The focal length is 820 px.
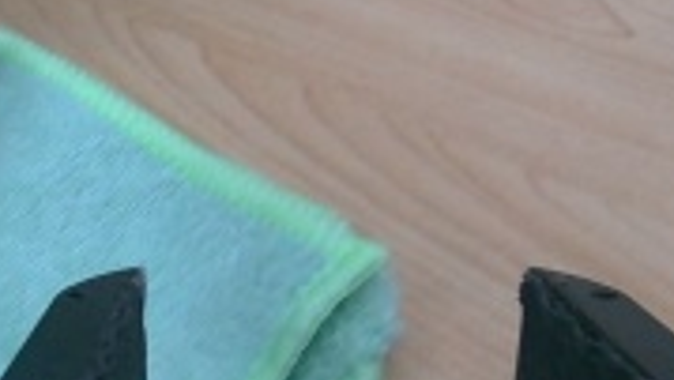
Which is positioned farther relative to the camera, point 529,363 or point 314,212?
point 314,212

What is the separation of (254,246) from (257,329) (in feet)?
0.063

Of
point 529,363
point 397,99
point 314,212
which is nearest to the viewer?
point 529,363

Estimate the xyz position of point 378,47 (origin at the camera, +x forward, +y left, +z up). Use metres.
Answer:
(0.198, -0.009, 0.033)

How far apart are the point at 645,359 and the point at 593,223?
0.281 feet

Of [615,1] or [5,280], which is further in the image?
[615,1]

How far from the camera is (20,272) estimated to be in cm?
14.6

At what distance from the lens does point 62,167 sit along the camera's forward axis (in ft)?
0.533

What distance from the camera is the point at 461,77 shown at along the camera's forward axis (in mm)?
190

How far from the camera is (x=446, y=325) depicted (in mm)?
147

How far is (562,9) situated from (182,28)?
9.1 cm

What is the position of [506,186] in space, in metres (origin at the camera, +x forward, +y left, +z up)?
(0.168, -0.033, 0.000)

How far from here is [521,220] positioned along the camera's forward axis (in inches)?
6.39

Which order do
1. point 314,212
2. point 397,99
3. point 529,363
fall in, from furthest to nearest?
point 397,99 → point 314,212 → point 529,363

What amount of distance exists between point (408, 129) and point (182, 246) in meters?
0.061

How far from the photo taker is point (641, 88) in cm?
18.5

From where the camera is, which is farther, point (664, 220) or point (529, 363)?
point (664, 220)

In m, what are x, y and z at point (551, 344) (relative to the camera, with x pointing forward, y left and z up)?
(0.092, -0.023, -0.017)

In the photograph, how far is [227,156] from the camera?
0.176 metres

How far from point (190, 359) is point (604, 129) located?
10.3 centimetres

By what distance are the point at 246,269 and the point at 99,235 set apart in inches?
1.31

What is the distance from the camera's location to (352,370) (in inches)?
4.96

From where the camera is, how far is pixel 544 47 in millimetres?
195
